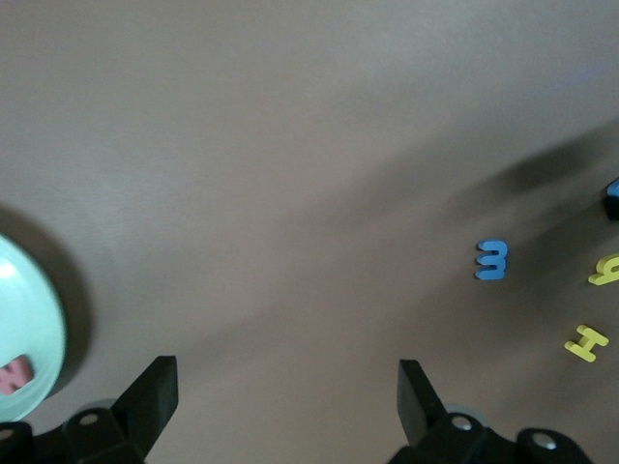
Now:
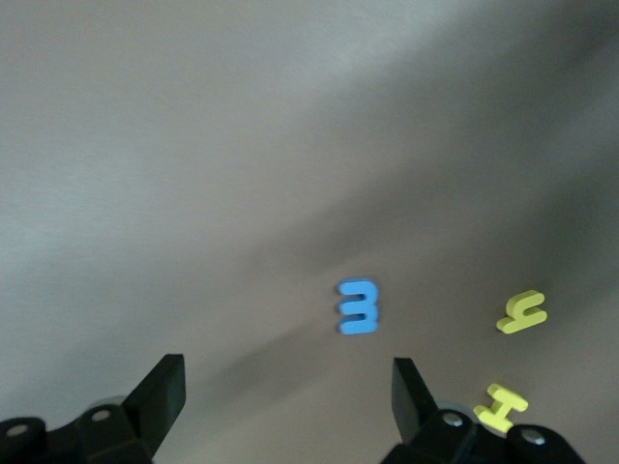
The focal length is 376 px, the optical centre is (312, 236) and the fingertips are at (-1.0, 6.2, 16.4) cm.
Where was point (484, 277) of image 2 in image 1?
[582, 242]
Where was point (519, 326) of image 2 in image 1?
[607, 279]
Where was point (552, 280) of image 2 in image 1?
out of view
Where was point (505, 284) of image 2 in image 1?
[598, 246]
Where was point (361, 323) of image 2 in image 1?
[493, 272]
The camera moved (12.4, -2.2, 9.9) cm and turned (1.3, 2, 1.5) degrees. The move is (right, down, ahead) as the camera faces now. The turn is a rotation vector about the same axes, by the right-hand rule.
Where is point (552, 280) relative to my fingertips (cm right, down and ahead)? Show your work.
Match in image 1: out of view, so can't triangulate
Depth ≈ 27.1 cm
Right of the camera ≈ 17.5 cm
Down from the camera ≈ 3.3 cm
From the fingertips = (right, down, depth) - fingertips = (17.5, 3.3, 27.1) - (-1.0, 6.2, 16.4) = (18.5, -2.9, 10.7) cm
Is that point where the fingertips would close? no
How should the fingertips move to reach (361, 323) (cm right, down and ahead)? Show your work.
Match in image 1: (493, 272)
Lens distortion: small
Without the rotation = (493, 272) rotated by (-1.3, -2, -1.5) degrees = (478, 275)
Parallax in x = 478 - 361 = 117 px
Pixels from centre = 478 - 312 = 166 px
Depth = (focal length * move right - pixels from centre * move ahead) / parallax = (376 * 12.4 - 166 * 9.9) / 117 = (4662.4 - 1643.4) / 117 = 3019 / 117 = 25.8 cm
Right of the camera = (x - centre x) * depth / focal length = (361 - 312) * 25.8 / 376 = 3.4 cm
Down from the camera = (y - centre y) * depth / focal length = (323 - 236) * 25.8 / 376 = 6.0 cm
From the fingertips = (right, down, depth) - fingertips = (3.4, 6.0, 25.8) - (-1.0, 6.2, 16.4) = (4.4, -0.2, 9.4) cm
Is that point where the fingertips would close? no
